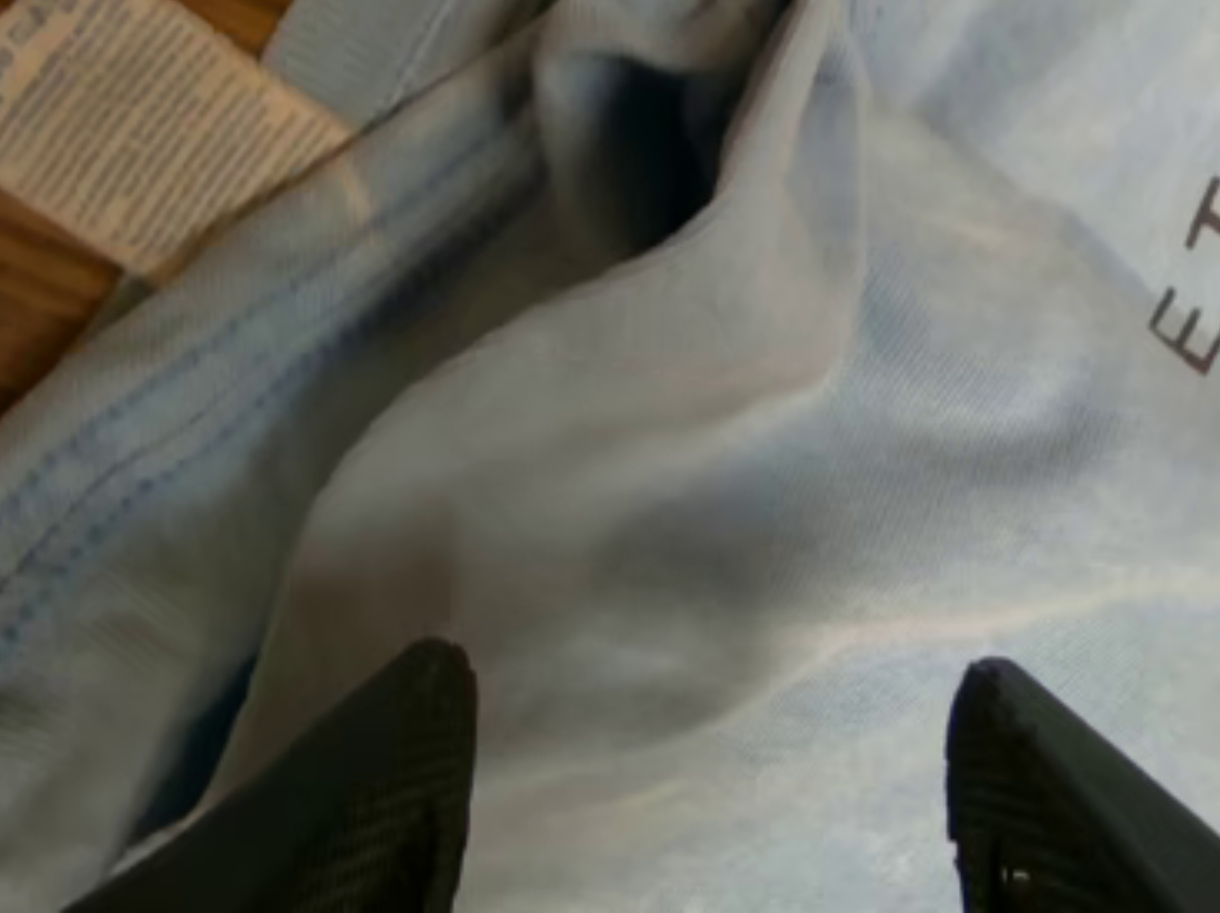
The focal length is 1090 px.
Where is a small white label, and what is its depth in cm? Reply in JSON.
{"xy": [111, 111], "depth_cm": 11.7}
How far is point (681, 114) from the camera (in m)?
0.128
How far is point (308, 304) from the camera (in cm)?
12.1
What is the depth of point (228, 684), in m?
0.126
